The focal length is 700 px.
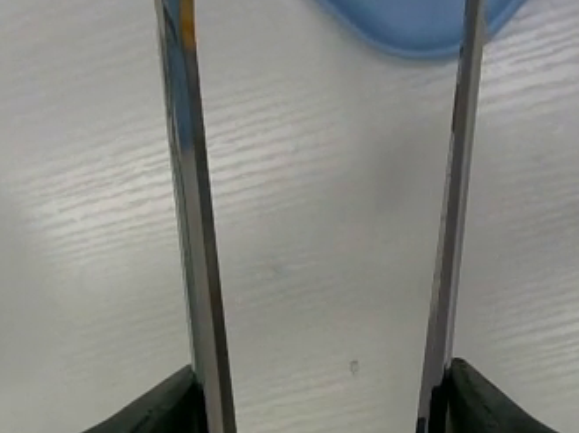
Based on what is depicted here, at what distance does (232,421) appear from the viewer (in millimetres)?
264

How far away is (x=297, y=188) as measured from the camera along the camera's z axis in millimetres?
248

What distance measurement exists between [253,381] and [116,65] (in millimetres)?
124

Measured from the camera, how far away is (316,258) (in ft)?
0.817

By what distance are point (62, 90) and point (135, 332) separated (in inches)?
3.63

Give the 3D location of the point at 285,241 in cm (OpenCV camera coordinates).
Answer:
(-0.1, 0.9, 25.1)

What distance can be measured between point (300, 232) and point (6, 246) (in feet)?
0.378

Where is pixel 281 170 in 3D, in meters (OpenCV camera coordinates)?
(-0.002, -0.016, 0.248)

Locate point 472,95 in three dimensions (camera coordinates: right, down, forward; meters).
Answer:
(0.061, -0.040, 0.231)

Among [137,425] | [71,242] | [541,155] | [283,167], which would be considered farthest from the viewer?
[71,242]

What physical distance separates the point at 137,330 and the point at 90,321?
19 millimetres

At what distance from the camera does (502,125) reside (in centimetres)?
23.0

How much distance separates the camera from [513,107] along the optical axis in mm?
228

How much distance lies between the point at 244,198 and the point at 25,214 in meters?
0.086

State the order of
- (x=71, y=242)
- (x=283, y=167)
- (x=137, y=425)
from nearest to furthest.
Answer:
(x=137, y=425) → (x=283, y=167) → (x=71, y=242)

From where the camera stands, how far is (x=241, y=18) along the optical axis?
245mm

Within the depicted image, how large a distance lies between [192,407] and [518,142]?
5.93 inches

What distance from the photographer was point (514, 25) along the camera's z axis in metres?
0.226

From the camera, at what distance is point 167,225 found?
0.260 m

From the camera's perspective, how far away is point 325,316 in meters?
0.251

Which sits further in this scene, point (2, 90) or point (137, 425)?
point (2, 90)

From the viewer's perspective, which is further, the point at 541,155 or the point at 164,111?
the point at 164,111

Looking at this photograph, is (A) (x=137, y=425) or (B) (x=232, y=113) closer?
(A) (x=137, y=425)
